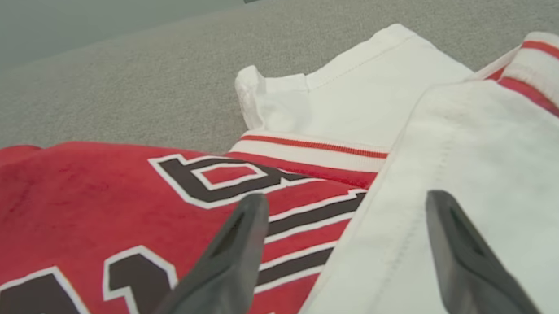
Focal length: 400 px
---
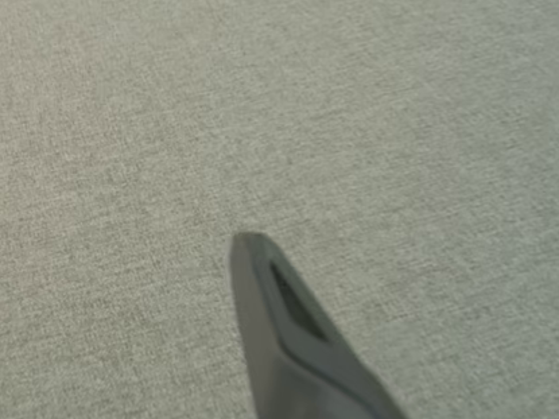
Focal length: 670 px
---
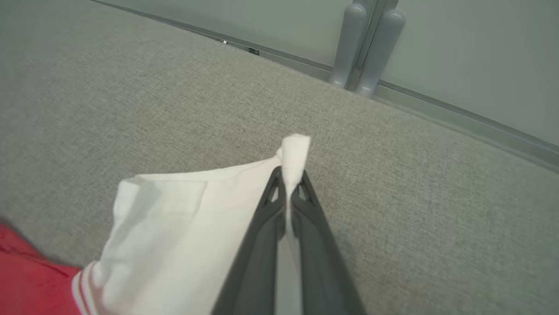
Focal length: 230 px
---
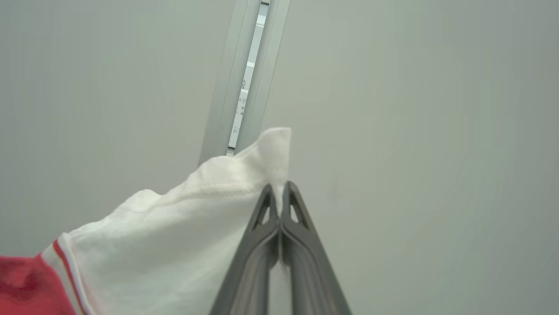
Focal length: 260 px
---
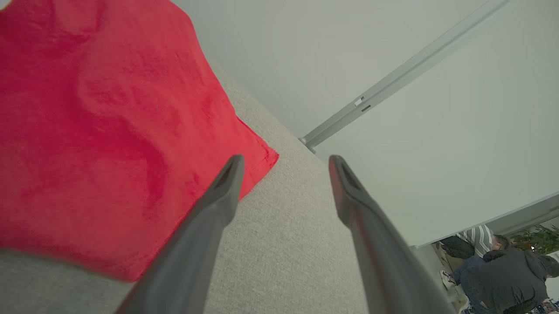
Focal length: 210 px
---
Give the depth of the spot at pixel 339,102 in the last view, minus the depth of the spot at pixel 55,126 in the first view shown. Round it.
0.43 m

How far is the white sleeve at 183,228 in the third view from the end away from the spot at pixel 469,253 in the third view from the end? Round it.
approx. 0.18 m

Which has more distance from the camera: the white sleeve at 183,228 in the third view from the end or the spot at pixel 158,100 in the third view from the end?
the spot at pixel 158,100 in the third view from the end

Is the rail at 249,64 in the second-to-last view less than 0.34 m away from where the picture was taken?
no

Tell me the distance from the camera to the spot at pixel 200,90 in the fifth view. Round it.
approx. 0.25 m

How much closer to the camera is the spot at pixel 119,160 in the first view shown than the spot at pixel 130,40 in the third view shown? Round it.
0.06 m

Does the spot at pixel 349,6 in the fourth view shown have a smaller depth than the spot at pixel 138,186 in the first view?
no

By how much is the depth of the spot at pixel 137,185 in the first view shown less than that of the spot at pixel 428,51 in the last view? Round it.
0.46 m

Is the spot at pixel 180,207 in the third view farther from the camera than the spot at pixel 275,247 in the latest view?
no

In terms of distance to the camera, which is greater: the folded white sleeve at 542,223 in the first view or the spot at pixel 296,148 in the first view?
the spot at pixel 296,148 in the first view

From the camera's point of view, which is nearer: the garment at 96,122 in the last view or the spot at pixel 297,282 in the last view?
the garment at 96,122 in the last view

